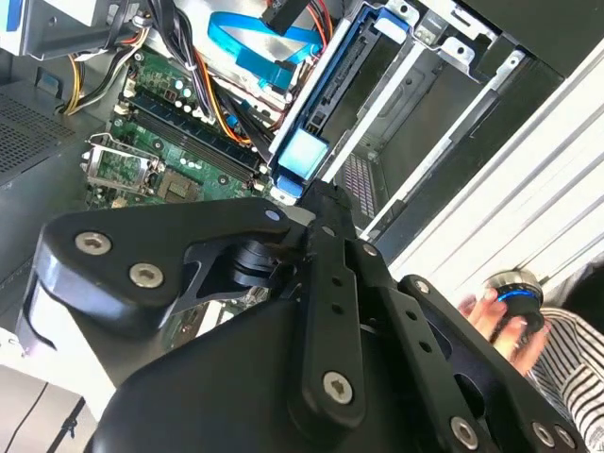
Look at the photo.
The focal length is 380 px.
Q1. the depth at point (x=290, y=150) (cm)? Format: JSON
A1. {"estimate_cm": 23}

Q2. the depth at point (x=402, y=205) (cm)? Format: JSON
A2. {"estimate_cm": 23}

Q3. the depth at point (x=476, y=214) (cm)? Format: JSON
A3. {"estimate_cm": 41}

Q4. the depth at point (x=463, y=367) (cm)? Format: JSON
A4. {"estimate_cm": 10}

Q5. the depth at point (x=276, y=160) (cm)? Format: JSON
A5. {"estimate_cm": 24}

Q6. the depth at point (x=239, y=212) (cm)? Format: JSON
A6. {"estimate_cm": 11}

